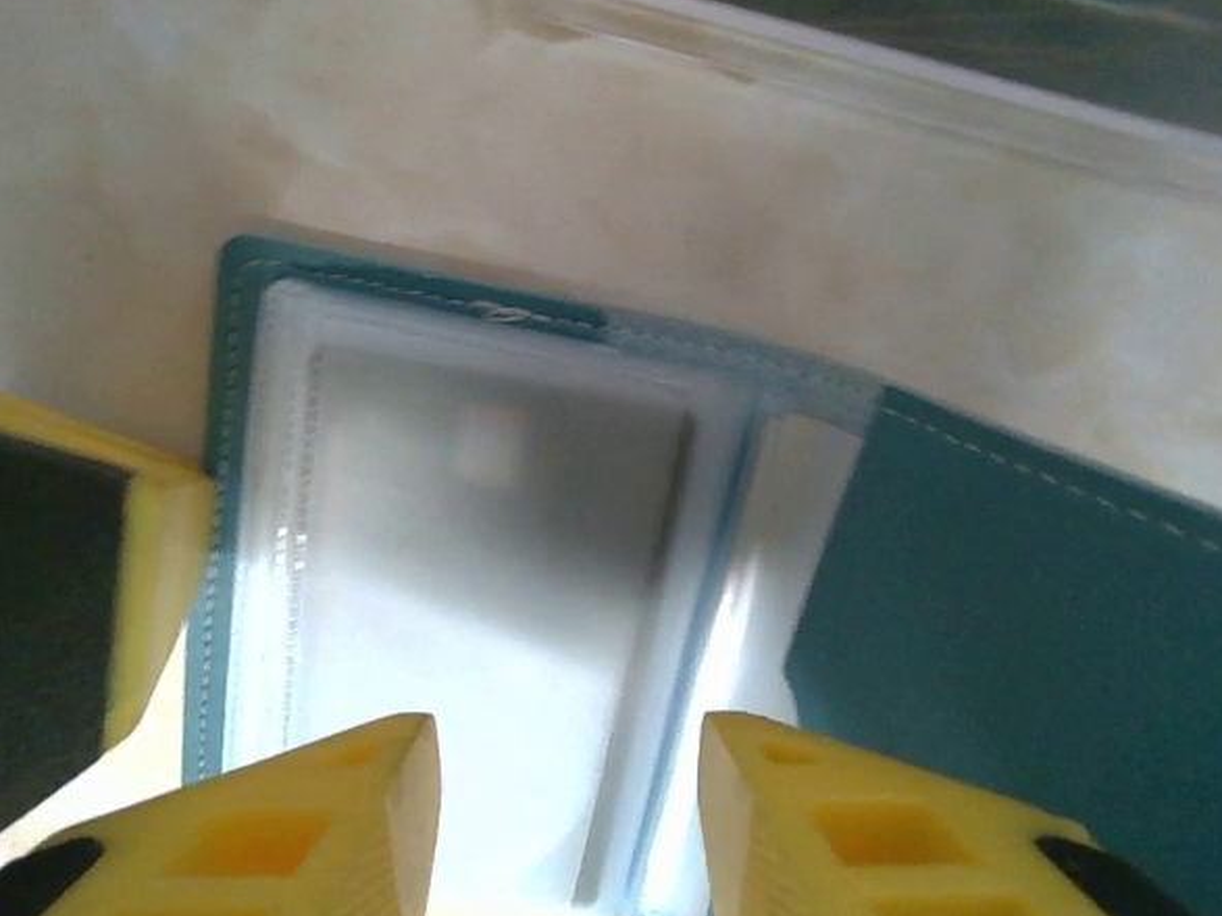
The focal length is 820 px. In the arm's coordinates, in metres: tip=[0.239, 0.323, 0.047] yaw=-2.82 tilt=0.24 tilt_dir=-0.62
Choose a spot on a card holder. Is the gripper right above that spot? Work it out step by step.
Card holder: at (529, 517)
Spot straight below the gripper: (595, 633)
Offset right in the image ≈ -0.010 m
Offset up in the image ≈ 0.017 m
Image right, in the arm's axes = (cos(yaw), sin(yaw)) = (cos(-2.82), sin(-2.82)) = (-0.949, -0.316)
Image up, in the arm's axes = (-sin(yaw), cos(yaw)) = (0.316, -0.949)
Move = offset right * image right + offset up * image up = -0.010 * (-0.949, -0.316) + 0.017 * (0.316, -0.949) = (0.015, -0.013) m
Target = tip + move = (0.239, 0.323) + (0.015, -0.013) = (0.254, 0.310) m
Distance to move = sqrt(0.015^2 + (-0.013)^2) = 0.01985 m
Lined up (within 0.02 m)? 0.01985 < 0.02, so yes
